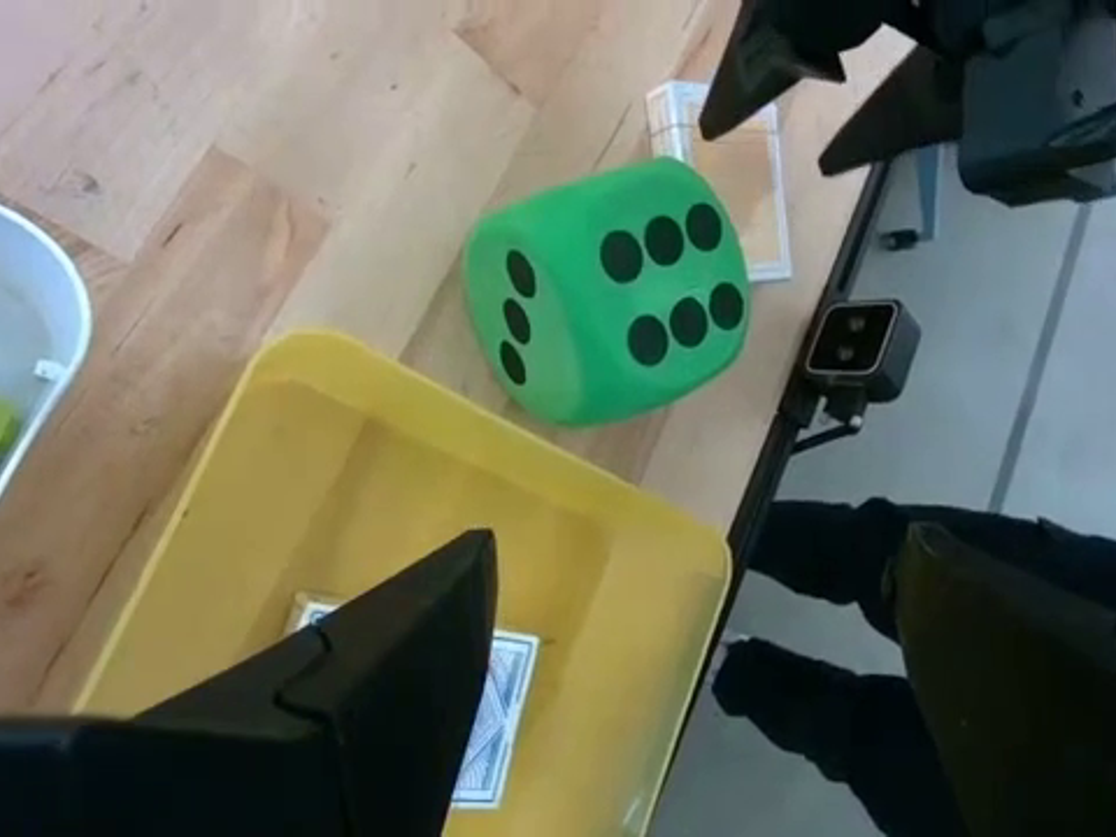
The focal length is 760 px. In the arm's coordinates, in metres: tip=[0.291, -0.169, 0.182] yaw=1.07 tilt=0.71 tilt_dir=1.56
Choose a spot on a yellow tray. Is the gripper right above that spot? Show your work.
Yellow tray: at (340, 442)
Going straight down, the gripper lands at: (326, 466)
Gap right in the image ≈ 0.005 m
Gap up in the image ≈ 0.008 m
Image right, in the arm's axes = (cos(yaw), sin(yaw)) = (cos(1.07), sin(1.07)) = (0.480, 0.877)
Image up, in the arm's axes = (-sin(yaw), cos(yaw)) = (-0.877, 0.480)
Move = gap right × image right + gap up × image up = 0.005 × (0.480, 0.877) + 0.008 × (-0.877, 0.480) = (-0.005, 0.008) m
Goal = tip + move = (0.291, -0.169) + (-0.005, 0.008) = (0.286, -0.161) m
Distance to move = √((-0.005)² + 0.008²) = 0.009 m
Lined up (within 0.02 m)? 0.009 < 0.02, so yes
